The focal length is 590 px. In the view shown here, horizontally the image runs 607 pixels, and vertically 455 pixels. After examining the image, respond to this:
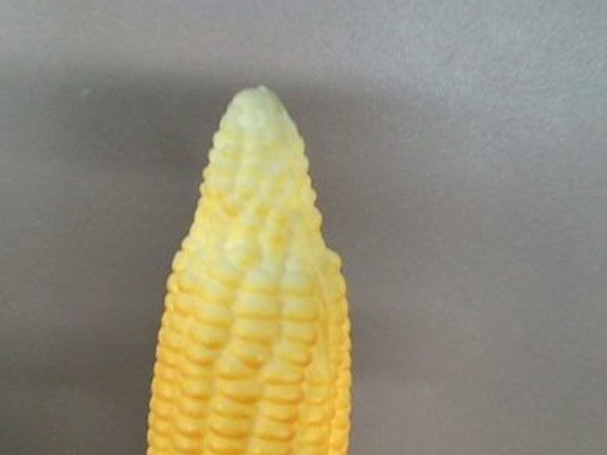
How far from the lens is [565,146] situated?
22.2cm

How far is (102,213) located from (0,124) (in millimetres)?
54

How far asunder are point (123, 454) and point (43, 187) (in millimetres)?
131

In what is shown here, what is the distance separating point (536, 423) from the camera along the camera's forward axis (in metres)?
0.25

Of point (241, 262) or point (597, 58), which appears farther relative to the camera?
point (597, 58)

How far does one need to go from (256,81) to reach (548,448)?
198 millimetres

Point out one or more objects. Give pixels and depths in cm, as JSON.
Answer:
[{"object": "corn", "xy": [251, 402], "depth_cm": 10.3}]

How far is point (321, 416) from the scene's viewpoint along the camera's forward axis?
10.6cm

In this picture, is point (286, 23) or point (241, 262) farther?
point (286, 23)

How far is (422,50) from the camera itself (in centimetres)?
21.9

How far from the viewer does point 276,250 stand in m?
0.11

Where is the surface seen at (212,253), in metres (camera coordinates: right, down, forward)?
(-0.017, 0.005, 0.107)

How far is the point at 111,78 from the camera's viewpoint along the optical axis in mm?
232

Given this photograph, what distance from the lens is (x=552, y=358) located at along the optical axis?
0.793 ft

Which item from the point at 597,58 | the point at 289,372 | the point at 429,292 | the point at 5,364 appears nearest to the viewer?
the point at 289,372

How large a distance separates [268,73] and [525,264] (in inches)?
4.89

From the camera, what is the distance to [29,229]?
0.25 m

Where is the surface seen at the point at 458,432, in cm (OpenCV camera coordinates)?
(6.8, 9.1, 25.4)
